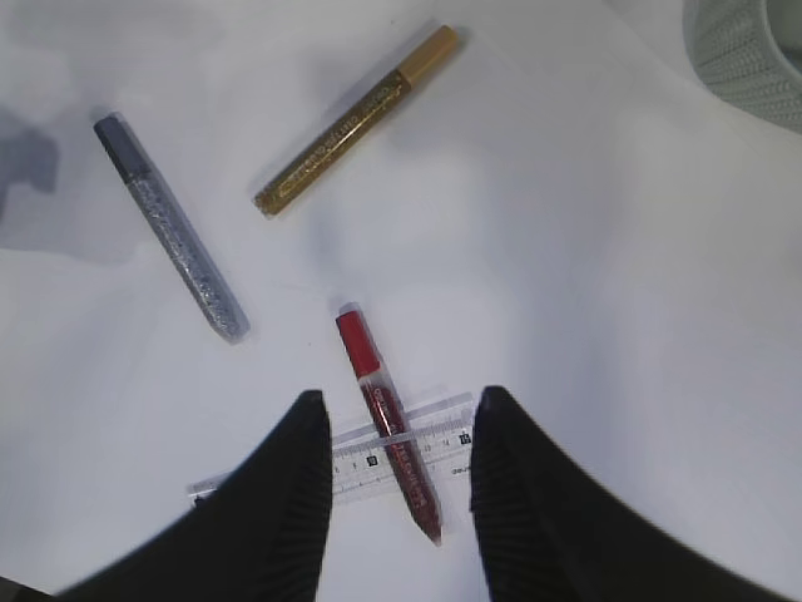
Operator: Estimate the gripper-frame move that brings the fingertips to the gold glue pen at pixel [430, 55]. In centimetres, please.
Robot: right: 2.0 cm / up: 4.7 cm / forward: 22.1 cm
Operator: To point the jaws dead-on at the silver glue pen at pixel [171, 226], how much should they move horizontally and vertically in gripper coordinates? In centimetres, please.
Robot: left: 11.3 cm / down: 3.4 cm
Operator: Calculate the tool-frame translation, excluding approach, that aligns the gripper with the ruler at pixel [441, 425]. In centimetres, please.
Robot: right: 2.5 cm / down: 12.7 cm
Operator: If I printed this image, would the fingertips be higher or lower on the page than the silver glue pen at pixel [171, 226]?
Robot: lower
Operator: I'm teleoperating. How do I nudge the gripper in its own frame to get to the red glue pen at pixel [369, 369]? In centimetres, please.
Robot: left: 1.2 cm / down: 10.2 cm / forward: 17.1 cm
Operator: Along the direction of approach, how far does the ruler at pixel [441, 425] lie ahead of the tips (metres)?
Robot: roughly 0.156 m
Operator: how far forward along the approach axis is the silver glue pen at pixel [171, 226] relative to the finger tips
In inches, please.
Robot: roughly 8.0 in
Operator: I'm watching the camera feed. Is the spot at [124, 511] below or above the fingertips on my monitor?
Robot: below
